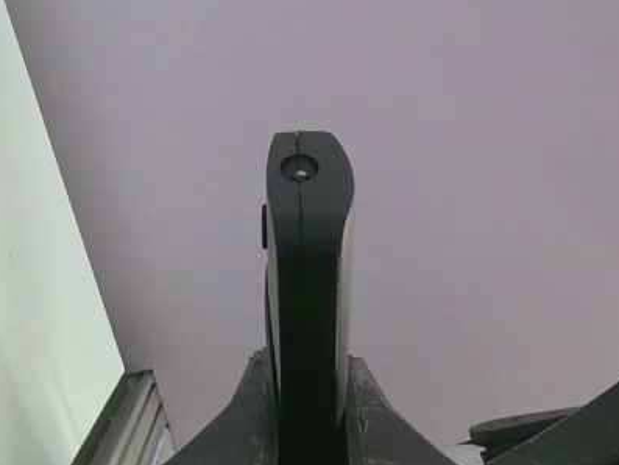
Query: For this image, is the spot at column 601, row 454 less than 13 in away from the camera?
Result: Yes.
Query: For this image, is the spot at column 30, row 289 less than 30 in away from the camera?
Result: Yes.
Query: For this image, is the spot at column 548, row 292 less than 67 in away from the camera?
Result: Yes.
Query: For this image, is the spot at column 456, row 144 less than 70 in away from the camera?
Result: Yes.
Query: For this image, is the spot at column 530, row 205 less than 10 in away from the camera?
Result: No.
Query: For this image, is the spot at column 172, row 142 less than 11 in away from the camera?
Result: No.
